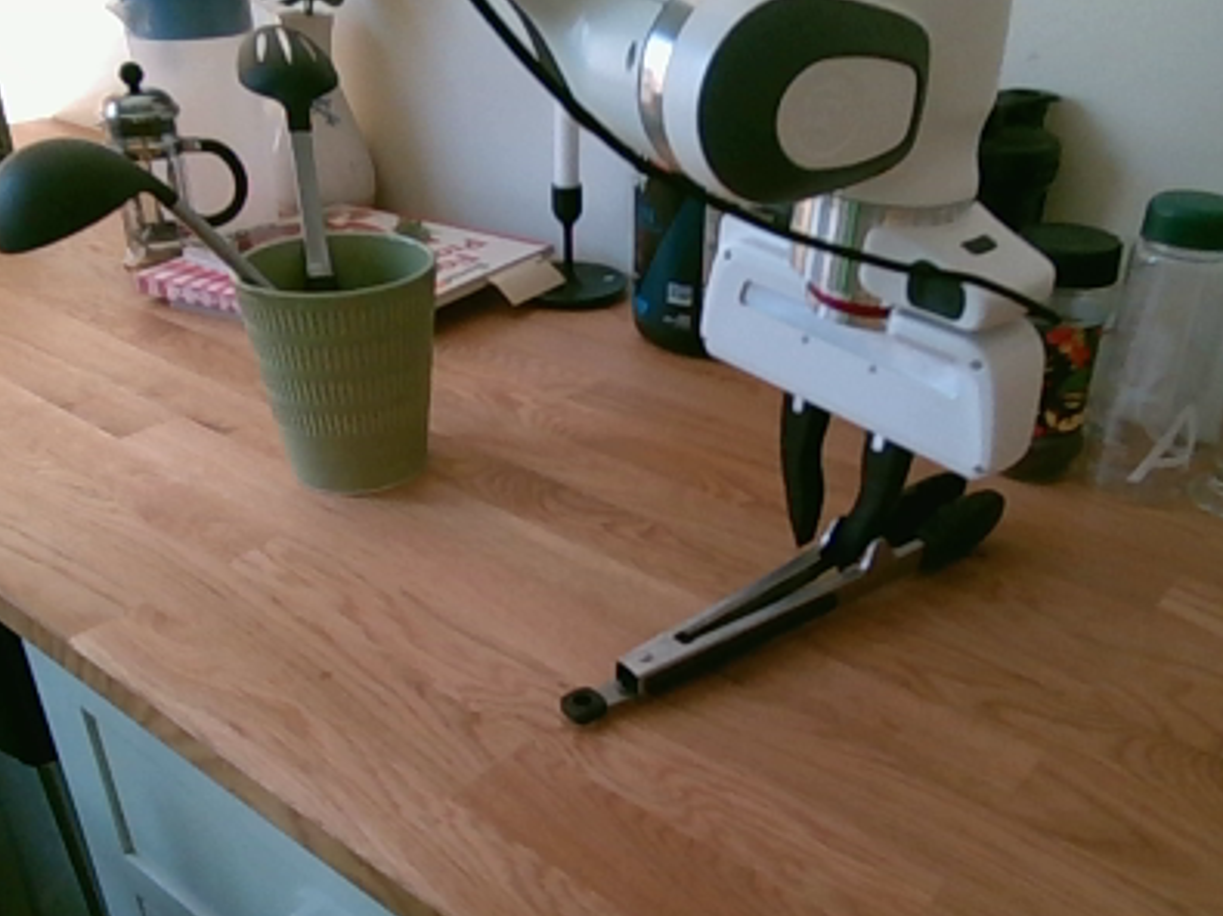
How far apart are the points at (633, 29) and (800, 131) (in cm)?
9.1
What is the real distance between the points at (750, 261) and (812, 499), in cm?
14.5
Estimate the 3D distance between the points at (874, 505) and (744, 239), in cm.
16.0
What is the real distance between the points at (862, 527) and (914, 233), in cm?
17.3
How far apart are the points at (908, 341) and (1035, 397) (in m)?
0.066
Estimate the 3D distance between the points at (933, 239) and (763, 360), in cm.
13.4
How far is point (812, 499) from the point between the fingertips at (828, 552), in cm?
3.2
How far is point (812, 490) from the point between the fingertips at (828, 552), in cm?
3.8
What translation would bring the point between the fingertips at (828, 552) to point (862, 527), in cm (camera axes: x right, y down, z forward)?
1.2, -1.4, -4.1
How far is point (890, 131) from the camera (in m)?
0.515
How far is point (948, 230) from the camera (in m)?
0.576
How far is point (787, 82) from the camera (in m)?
0.481
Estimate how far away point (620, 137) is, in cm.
56.6
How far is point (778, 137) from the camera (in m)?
0.493
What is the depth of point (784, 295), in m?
0.655
